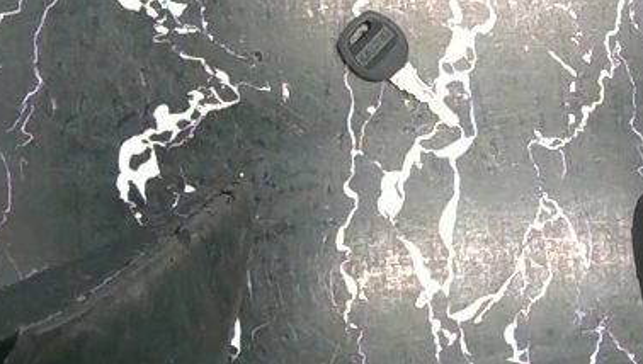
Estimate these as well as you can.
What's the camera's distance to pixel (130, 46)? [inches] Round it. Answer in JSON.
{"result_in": 12}

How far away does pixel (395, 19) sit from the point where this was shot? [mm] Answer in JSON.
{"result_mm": 314}

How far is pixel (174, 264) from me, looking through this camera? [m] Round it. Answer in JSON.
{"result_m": 0.12}

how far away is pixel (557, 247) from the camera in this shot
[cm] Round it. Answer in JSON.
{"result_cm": 33}

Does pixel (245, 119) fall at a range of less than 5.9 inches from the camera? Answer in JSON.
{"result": false}

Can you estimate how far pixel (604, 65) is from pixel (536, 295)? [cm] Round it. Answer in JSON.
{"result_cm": 11}

